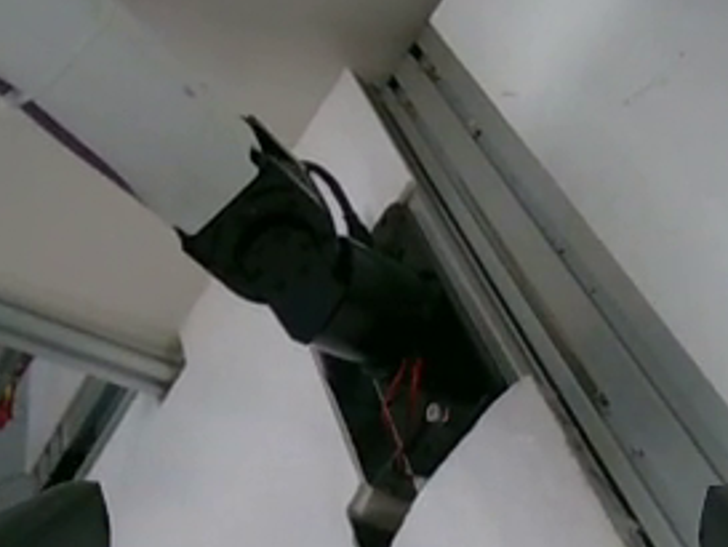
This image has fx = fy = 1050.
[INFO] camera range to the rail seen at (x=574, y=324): 19.6 inches
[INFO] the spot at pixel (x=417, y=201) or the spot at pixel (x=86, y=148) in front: The spot at pixel (x=86, y=148)
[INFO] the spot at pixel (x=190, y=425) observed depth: 32.9 inches
